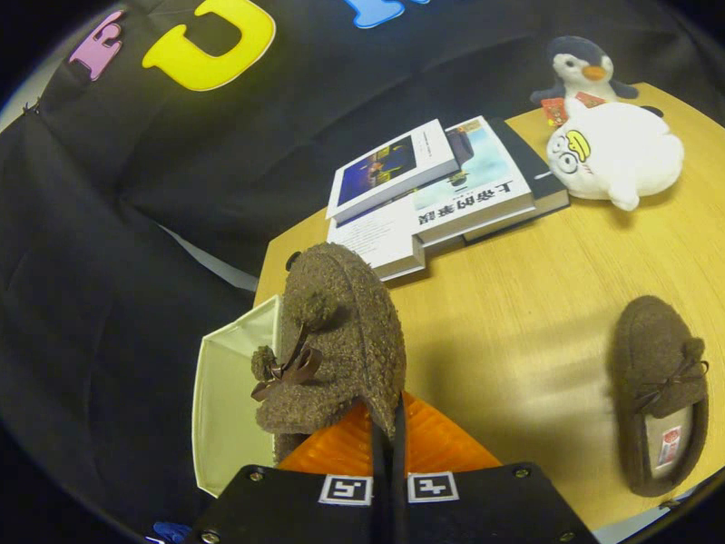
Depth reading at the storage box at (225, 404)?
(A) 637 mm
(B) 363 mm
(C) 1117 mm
B
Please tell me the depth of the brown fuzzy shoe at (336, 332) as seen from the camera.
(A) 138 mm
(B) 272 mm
A
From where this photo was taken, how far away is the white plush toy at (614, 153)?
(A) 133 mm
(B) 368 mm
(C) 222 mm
C
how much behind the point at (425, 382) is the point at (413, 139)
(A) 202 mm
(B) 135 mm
B
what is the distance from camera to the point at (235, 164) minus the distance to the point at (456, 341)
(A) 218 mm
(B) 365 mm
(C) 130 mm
B
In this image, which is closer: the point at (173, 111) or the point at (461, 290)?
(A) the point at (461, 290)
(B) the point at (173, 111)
A
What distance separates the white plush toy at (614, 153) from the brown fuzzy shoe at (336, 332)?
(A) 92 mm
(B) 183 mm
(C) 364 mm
C
